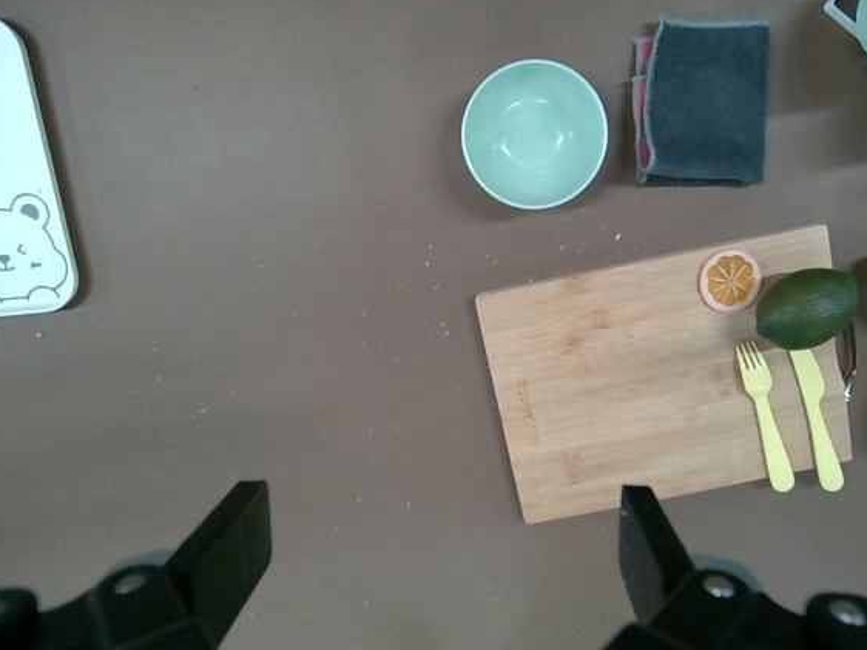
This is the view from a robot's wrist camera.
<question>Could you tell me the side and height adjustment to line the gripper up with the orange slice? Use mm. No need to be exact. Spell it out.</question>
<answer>right by two hundred thirty-three millimetres, then up by twenty-two millimetres</answer>
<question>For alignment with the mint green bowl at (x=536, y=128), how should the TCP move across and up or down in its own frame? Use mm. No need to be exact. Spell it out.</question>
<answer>right by fifty-five millimetres, then up by one hundred fifty-one millimetres</answer>
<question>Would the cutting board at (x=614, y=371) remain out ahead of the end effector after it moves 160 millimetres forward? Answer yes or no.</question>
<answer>yes</answer>
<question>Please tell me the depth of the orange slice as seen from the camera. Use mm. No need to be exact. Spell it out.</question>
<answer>five hundred forty-one millimetres</answer>
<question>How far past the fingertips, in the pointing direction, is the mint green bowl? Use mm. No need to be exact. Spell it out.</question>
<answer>three hundred eighty millimetres</answer>
